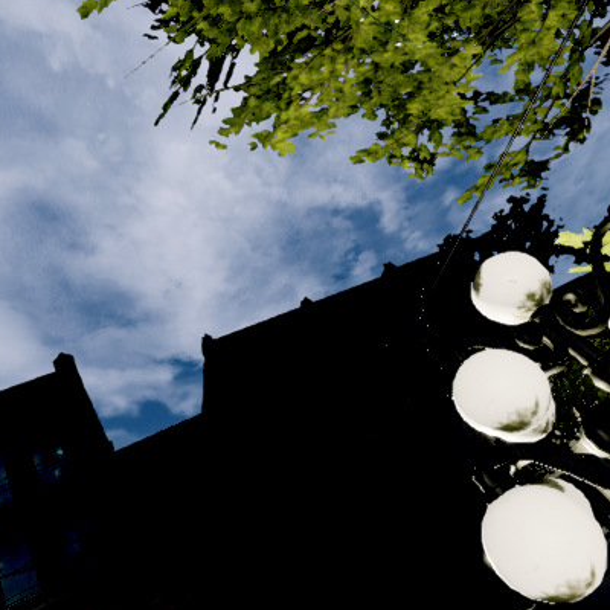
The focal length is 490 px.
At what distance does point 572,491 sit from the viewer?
1869 mm

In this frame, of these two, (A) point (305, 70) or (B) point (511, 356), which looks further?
(A) point (305, 70)

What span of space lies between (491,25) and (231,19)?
1721 millimetres

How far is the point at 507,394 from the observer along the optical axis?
1.34 metres

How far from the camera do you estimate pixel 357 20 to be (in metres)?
3.46

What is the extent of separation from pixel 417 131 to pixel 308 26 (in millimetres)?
1759

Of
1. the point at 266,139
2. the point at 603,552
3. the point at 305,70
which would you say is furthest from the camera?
the point at 266,139

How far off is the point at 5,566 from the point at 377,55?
16.2 m

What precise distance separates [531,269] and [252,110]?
287cm

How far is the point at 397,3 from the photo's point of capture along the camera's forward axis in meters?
3.33

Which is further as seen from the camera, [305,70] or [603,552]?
[305,70]

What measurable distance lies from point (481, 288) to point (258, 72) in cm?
261

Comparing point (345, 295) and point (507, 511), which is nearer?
point (507, 511)

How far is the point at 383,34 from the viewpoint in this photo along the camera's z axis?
11.7 ft

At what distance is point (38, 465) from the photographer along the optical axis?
597 inches

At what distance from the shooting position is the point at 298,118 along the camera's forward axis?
4177mm

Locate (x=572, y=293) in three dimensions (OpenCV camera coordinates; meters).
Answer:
(0.81, -0.03, 1.60)

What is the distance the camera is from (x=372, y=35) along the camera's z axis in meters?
3.65

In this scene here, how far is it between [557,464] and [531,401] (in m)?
0.17

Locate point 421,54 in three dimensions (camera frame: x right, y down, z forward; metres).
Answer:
(0.80, -1.78, 3.74)

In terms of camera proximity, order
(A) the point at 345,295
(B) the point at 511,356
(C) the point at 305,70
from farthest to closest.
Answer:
(A) the point at 345,295
(C) the point at 305,70
(B) the point at 511,356

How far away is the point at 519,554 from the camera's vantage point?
108cm

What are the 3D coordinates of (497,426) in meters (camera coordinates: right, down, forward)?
(0.51, 0.33, 1.36)
